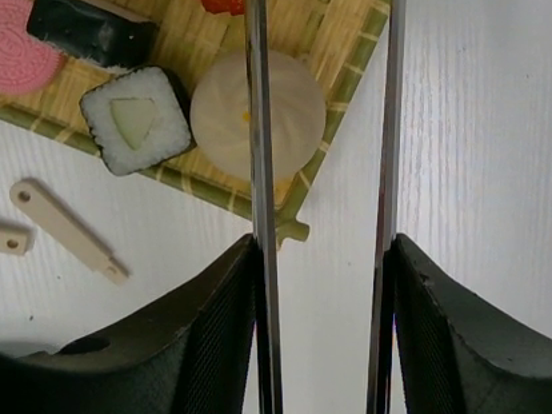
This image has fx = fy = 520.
Could you estimate how far the point at 162,43 is from the camera in centimeters? Leave out the unit. 24.6
What's the camera depth reading for the pink disc at 6,44 in centimeters? Leave out the unit. 24.0
Which of these two is further from the camera: the white bun at 223,124, the point at 415,182? point at 415,182
how far away is the point at 187,250 from the camera in this shot
Answer in centimeters. Leave out the unit. 28.5
